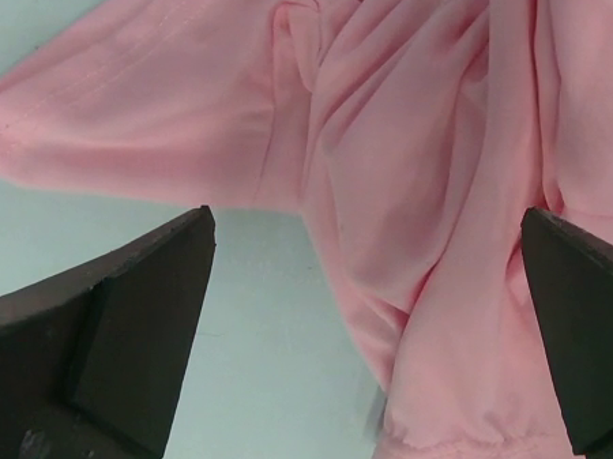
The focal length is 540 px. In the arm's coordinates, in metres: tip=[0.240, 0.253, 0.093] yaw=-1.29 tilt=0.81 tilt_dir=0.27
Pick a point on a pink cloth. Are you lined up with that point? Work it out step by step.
Pink cloth: pixel (578, 48)
Going straight down, the gripper lands at: (367, 200)
Gap right in the picture ≈ 0.062 m
Gap up in the picture ≈ 0.049 m
Picture right, in the arm's axes = (cos(yaw), sin(yaw)) = (cos(-1.29), sin(-1.29)) = (0.277, -0.961)
Picture up, in the arm's axes = (-sin(yaw), cos(yaw)) = (0.961, 0.277)
Move = gap right × picture right + gap up × picture up = 0.062 × (0.277, -0.961) + 0.049 × (0.961, 0.277) = (0.064, -0.046) m
New position = tip + move = (0.240, 0.253) + (0.064, -0.046) = (0.304, 0.207) m
Length of the move = √(0.064² + (-0.046)²) = 0.079 m
Lined up (within 0.02 m)? 0.079 ≥ 0.02, so no
